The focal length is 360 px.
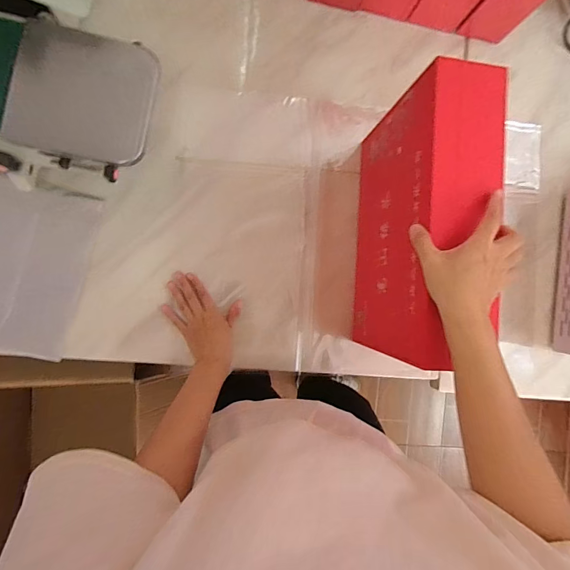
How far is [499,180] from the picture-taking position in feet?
1.37

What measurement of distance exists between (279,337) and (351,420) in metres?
0.20

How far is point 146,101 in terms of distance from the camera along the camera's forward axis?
1.539 ft

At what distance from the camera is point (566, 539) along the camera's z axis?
29.2 centimetres

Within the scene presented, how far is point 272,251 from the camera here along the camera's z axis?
25.01 inches

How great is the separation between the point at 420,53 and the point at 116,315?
702 mm

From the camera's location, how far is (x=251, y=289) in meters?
0.62

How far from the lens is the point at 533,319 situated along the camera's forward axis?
692 millimetres

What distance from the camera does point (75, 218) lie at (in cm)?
66.6

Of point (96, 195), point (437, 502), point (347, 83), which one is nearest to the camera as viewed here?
point (437, 502)

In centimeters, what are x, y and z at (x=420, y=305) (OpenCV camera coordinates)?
(15.6, 2.4, 41.5)

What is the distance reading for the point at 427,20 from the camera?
78.7cm

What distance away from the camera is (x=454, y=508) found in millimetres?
264

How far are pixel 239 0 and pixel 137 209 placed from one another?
1.260 feet

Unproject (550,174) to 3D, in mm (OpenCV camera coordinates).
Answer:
(527, -219, 716)

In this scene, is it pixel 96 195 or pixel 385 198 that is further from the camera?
pixel 96 195

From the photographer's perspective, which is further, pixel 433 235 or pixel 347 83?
pixel 347 83

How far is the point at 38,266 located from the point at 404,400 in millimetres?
1295

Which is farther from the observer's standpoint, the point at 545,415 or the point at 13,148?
the point at 545,415

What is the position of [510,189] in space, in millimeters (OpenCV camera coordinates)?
(437, -184, 697)

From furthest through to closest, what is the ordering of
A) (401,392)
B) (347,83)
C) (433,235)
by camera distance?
1. (401,392)
2. (347,83)
3. (433,235)

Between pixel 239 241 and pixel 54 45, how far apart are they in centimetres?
34.8

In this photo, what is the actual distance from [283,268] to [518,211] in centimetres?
47.0
